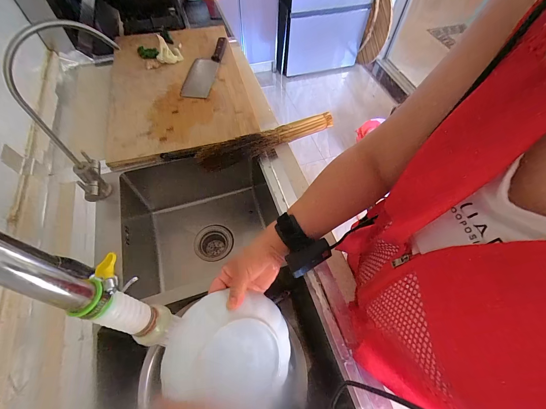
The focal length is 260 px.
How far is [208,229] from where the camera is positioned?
2.451ft

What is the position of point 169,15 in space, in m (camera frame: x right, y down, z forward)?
(-0.436, -0.793, 1.075)

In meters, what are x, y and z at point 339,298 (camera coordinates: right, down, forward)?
(0.125, 0.178, 0.484)

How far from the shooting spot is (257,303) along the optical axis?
410 millimetres

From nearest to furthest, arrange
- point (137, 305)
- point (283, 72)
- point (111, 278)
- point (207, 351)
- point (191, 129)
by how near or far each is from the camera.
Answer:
1. point (111, 278)
2. point (137, 305)
3. point (207, 351)
4. point (191, 129)
5. point (283, 72)

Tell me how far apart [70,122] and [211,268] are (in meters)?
0.545

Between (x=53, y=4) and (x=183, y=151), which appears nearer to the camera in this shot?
(x=183, y=151)

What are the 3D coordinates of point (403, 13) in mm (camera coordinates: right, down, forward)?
(1096, -1607, 2157)

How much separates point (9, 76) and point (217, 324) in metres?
0.468

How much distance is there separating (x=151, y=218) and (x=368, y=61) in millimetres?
2319

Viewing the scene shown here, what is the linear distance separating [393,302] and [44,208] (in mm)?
728

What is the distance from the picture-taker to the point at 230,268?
1.299 feet

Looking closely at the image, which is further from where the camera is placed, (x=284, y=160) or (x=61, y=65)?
(x=61, y=65)

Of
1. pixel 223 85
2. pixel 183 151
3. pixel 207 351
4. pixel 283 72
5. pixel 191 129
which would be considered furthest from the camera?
pixel 283 72

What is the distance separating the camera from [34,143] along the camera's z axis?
60.3 cm

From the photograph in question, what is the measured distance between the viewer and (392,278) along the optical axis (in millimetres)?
319

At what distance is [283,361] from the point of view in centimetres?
38.8

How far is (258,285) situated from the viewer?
0.422 m

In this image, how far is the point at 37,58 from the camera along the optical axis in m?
0.823

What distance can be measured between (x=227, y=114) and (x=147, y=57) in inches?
15.57

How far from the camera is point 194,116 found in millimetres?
707

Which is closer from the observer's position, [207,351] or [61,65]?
[207,351]

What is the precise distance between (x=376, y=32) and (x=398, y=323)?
93.93 inches
